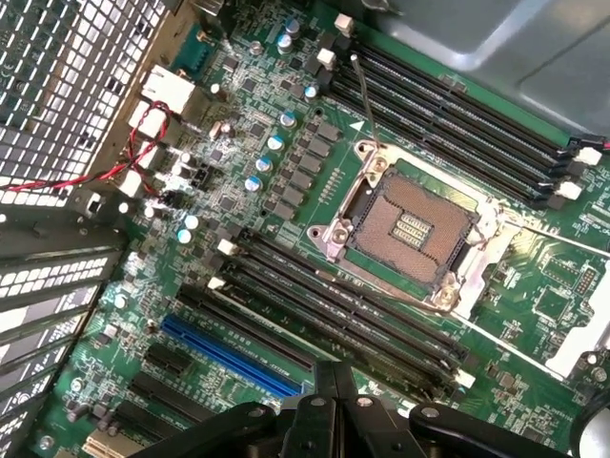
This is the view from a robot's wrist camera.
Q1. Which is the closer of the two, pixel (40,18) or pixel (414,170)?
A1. pixel (40,18)

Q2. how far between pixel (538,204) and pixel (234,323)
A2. 18 centimetres

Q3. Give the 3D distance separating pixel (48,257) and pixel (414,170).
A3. 19 centimetres

